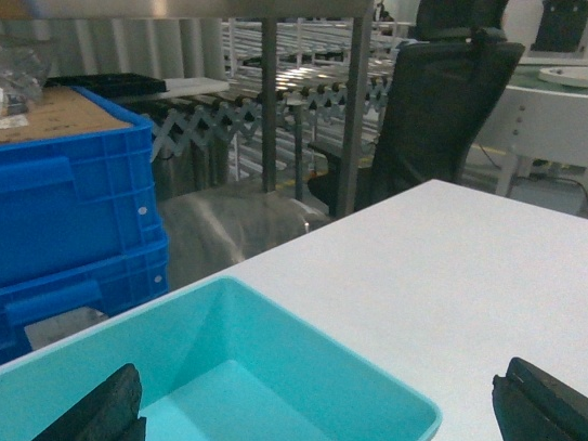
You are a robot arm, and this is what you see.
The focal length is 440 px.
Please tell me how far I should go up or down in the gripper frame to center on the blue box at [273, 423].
down by 9.5 inches
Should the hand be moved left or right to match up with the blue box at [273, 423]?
left
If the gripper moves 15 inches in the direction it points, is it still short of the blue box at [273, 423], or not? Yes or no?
no
